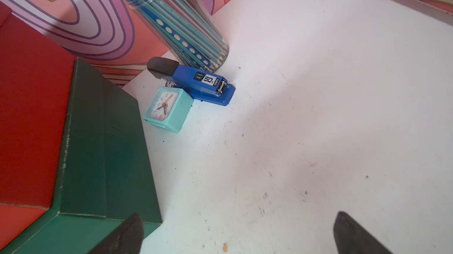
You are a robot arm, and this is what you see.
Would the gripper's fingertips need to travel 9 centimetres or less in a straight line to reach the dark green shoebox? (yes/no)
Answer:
No
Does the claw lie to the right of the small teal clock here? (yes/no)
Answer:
Yes
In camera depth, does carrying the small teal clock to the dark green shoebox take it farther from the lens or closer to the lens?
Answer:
Closer
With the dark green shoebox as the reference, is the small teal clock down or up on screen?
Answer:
Up
